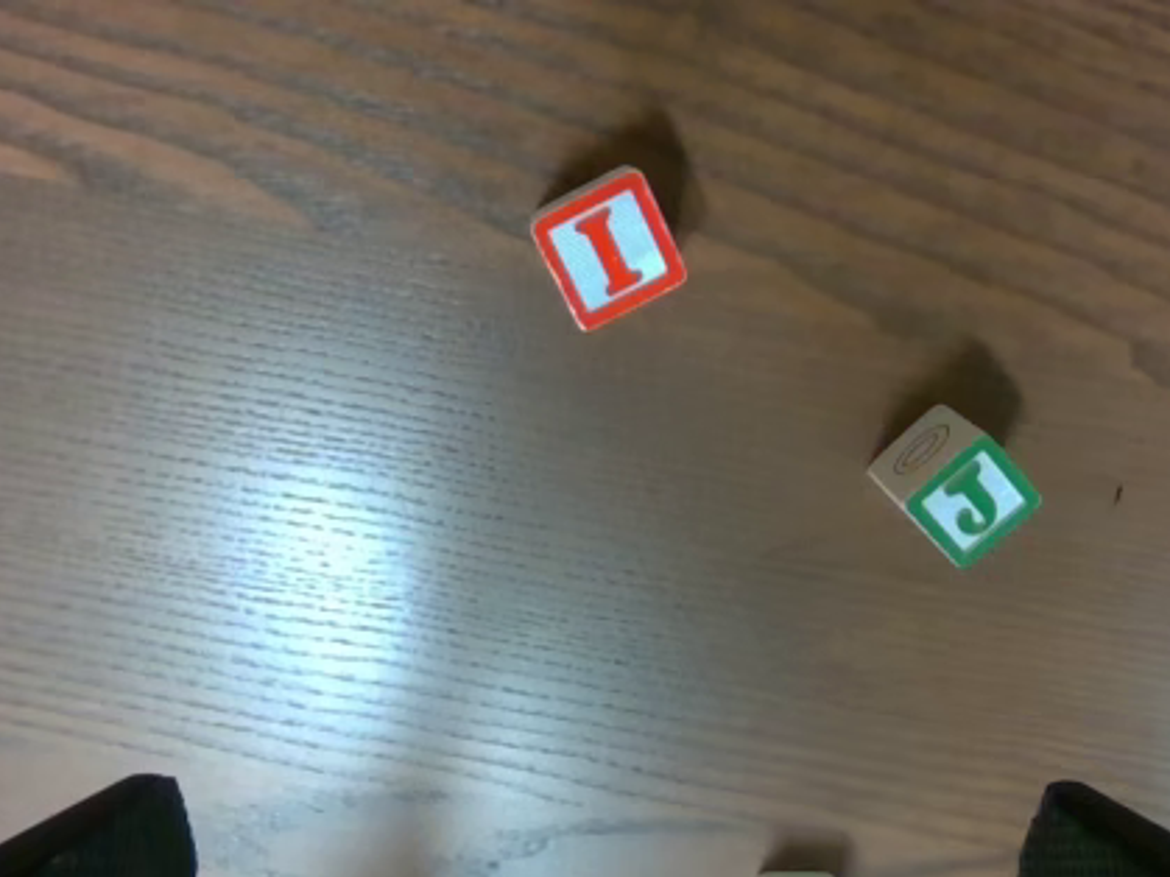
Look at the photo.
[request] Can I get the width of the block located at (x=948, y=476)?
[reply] 4.0 cm
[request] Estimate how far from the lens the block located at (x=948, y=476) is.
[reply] 24.8 cm
